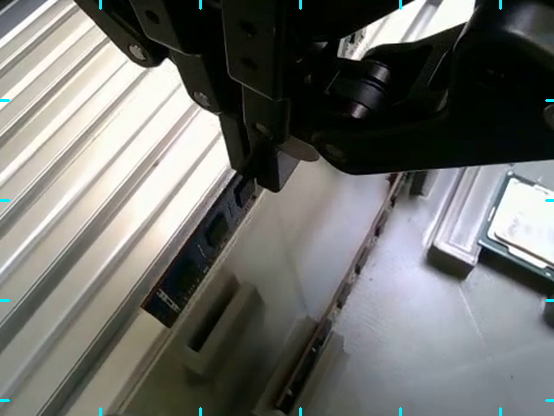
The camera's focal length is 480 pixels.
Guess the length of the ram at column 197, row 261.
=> Approx. 1.9 inches.
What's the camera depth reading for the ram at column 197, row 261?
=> Approx. 5.3 inches.
